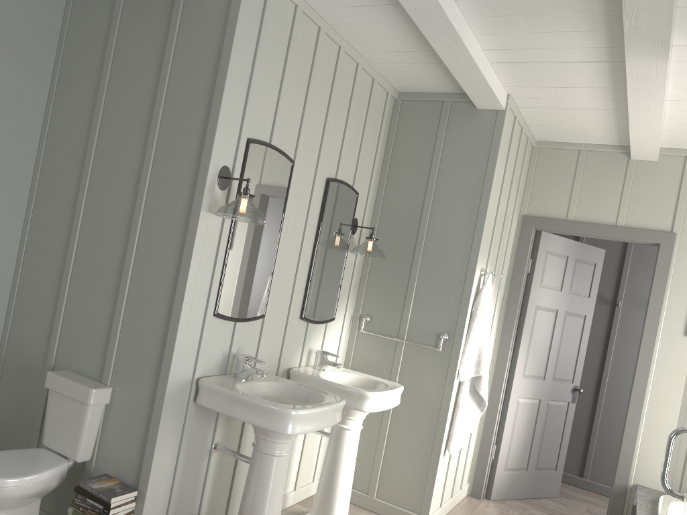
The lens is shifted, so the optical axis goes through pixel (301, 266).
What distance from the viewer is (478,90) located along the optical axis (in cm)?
345

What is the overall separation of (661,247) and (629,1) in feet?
7.92

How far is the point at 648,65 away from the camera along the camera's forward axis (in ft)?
8.86

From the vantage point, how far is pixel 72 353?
287 centimetres

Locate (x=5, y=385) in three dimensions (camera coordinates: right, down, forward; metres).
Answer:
(-1.54, 0.62, 3.09)

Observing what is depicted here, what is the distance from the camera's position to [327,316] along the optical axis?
3.69 metres

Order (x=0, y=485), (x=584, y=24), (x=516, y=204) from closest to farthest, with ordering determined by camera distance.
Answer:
(x=0, y=485), (x=584, y=24), (x=516, y=204)

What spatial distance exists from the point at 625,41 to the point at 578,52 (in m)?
0.42

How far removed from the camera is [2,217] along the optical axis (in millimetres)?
3028

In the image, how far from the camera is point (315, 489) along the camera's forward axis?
3969 mm

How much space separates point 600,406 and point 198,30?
15.5 ft

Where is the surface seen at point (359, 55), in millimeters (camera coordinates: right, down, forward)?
(344, -1247, 3507)

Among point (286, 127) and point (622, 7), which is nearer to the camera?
point (622, 7)

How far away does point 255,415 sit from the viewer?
8.21 ft

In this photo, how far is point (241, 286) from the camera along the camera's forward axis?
9.41 feet

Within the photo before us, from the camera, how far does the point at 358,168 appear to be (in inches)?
147

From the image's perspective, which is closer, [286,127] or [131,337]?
[131,337]

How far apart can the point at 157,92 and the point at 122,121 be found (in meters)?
0.25

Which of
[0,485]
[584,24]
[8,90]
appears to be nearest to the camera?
[0,485]

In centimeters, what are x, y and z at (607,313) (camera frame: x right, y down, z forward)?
(277, 42, 539)

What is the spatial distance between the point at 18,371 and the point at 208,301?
1162mm

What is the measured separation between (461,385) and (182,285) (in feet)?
6.89
